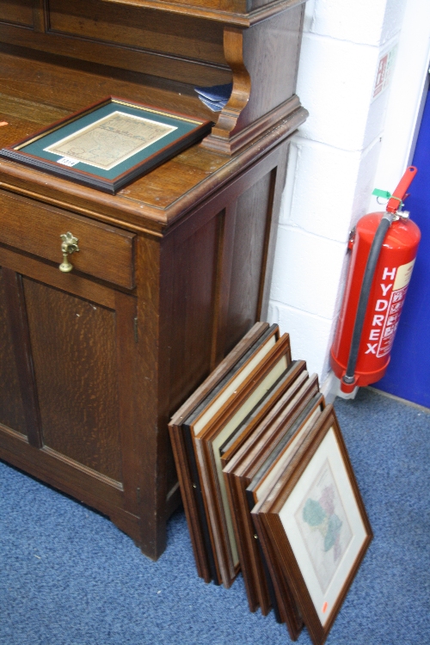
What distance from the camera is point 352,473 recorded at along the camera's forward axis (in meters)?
1.70

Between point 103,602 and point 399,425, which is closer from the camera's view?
point 103,602

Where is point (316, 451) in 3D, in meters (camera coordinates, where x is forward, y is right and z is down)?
(1.54, 0.24, 0.30)

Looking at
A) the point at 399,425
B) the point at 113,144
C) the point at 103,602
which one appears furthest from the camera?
the point at 399,425

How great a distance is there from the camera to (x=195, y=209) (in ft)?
4.00

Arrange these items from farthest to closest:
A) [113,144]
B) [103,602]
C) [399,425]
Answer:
[399,425] → [103,602] → [113,144]

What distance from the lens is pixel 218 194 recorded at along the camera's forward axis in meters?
1.28

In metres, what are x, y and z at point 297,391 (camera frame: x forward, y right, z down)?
(1.63, 0.20, 0.17)

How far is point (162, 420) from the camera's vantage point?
143 centimetres

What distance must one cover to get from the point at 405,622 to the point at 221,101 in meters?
1.27

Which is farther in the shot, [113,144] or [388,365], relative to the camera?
[388,365]

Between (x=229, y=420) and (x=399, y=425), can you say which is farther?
(x=399, y=425)

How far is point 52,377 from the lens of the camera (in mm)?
1542

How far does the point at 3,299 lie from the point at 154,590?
2.57ft

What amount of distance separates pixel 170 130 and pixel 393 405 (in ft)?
4.11

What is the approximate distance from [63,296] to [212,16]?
0.62 metres

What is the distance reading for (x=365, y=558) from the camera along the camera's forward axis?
1.70m

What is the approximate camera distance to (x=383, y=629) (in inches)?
60.8

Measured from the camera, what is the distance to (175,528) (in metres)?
1.74

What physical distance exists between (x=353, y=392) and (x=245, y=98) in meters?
1.16

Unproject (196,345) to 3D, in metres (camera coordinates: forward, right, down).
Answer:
(1.49, -0.04, 0.05)

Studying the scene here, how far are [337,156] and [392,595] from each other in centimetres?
109

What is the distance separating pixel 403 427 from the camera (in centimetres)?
209
